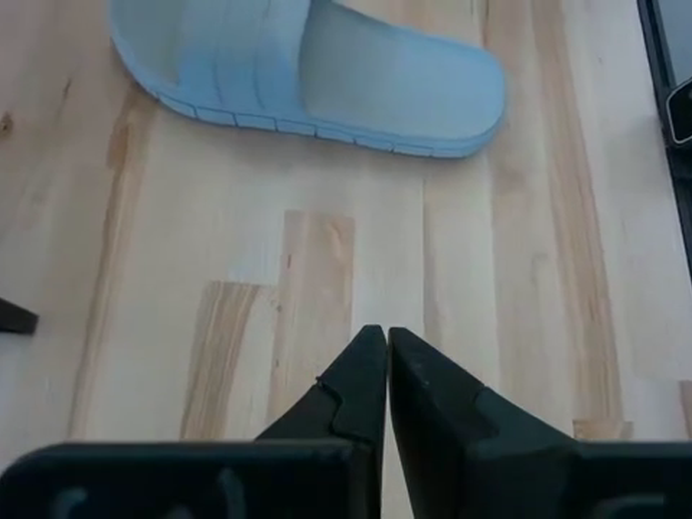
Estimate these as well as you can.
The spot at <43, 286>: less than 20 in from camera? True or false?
True
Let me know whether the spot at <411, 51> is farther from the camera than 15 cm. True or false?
True
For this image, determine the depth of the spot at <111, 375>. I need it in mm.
About 243 mm.
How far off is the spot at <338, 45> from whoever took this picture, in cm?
The depth is 31.2 cm.
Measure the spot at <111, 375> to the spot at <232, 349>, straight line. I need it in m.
Looks like 0.063 m.
